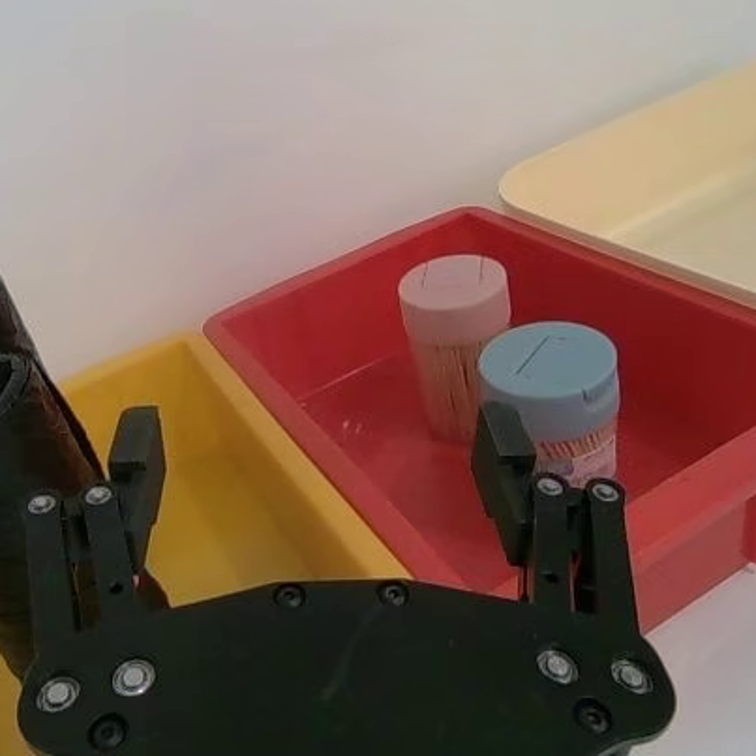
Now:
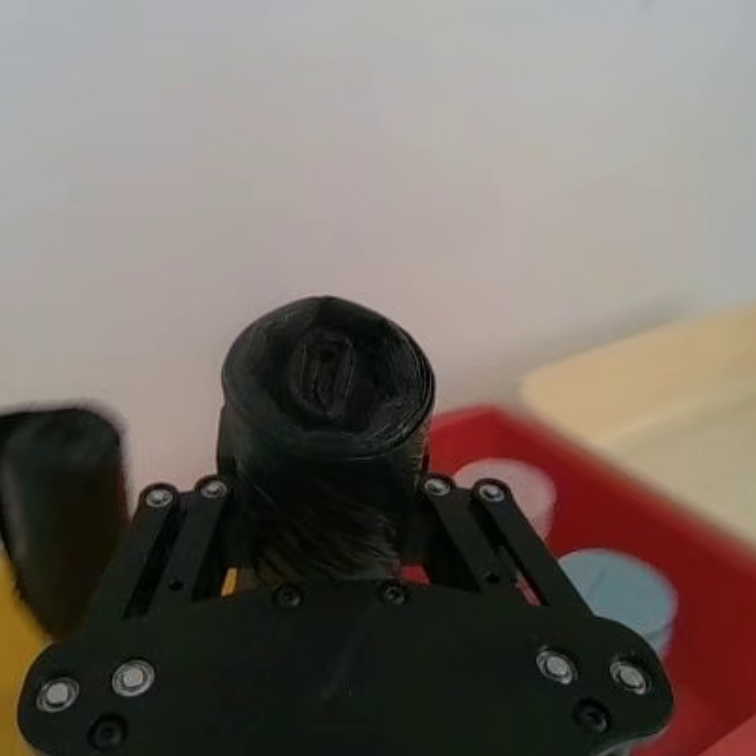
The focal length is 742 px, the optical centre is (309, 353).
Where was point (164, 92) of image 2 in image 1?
out of view
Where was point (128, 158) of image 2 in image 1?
out of view
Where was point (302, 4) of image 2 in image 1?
out of view
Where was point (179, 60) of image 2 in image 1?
out of view
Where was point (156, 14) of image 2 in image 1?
out of view
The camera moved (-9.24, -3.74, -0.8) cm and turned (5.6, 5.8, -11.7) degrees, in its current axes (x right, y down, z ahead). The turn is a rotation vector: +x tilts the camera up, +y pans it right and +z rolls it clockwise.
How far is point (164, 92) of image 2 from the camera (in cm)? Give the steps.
Same point in image 1: out of view, so can't triangulate
Depth by eye ≈ 37.5 cm
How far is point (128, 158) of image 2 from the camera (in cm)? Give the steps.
Same point in image 1: out of view, so can't triangulate
Depth by eye ≈ 38.0 cm
